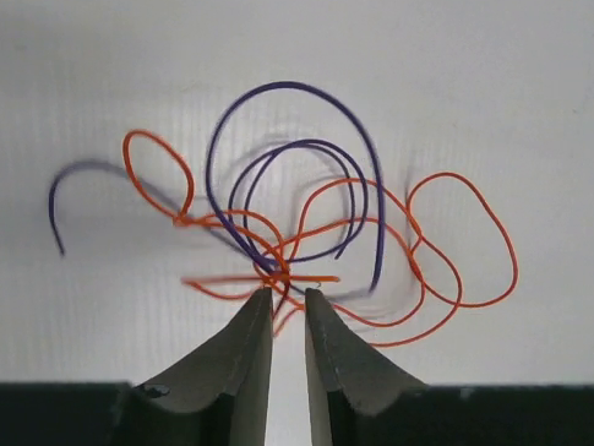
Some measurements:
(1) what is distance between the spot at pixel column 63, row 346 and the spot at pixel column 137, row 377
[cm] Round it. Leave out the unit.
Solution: 4
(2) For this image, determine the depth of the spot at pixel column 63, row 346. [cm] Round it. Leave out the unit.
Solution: 20
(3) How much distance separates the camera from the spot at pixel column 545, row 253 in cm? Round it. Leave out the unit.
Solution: 29
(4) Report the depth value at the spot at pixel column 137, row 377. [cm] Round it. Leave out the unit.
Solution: 21
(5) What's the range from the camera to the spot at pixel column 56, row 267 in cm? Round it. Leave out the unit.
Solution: 19
